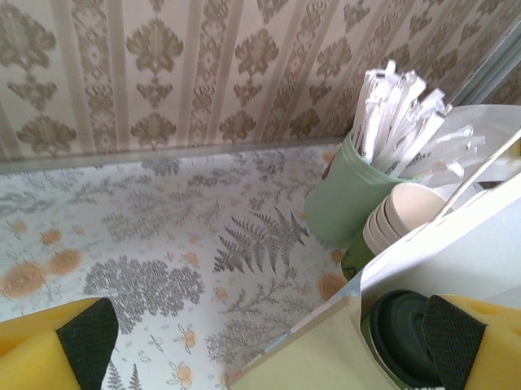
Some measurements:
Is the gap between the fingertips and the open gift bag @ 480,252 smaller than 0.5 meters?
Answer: Yes.
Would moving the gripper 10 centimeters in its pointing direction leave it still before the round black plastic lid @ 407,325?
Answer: Yes.
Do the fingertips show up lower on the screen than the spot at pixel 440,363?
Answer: No.
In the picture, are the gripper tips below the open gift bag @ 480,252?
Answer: Yes.
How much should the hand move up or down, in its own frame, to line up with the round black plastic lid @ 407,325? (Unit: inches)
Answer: 6.1 inches down.
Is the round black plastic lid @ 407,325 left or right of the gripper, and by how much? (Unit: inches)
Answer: 5.0 inches right.
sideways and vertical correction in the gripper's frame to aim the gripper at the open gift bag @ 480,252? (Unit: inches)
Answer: 7.6 inches right, 3.8 inches down.
